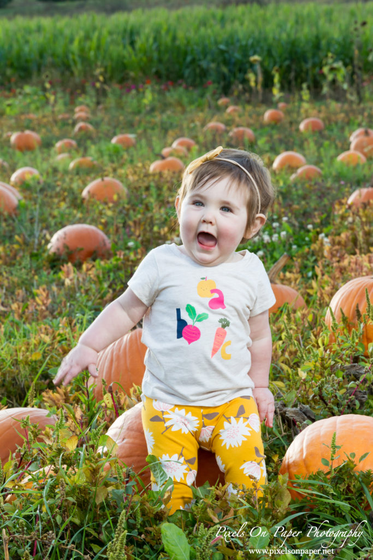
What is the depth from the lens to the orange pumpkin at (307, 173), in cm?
662.5
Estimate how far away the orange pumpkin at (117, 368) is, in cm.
281.6
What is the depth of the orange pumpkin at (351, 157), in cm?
715.0
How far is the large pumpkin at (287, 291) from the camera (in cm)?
346.3
